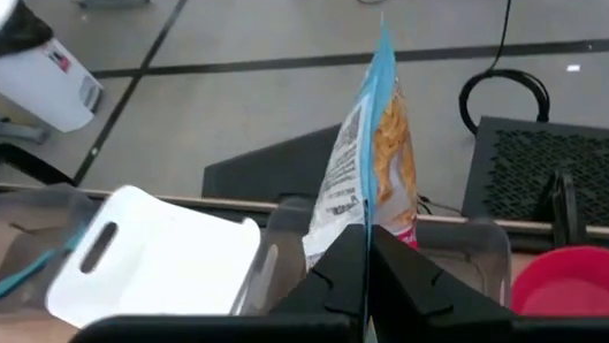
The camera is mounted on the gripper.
- So how far away from us is the point at (63, 258) in this picture?
- around 490mm
- So how far away from us is the point at (312, 91) in this picture?
- around 1718mm
- So how far away from us is the point at (176, 30) in this picture?
- around 2350mm
- So how far away from us is the point at (166, 65) in this picture?
- around 2193mm
- So how far away from us is the point at (229, 233) in this picture?
- around 363mm
- So how far away from us is the point at (324, 146) in this picture?
- around 911mm
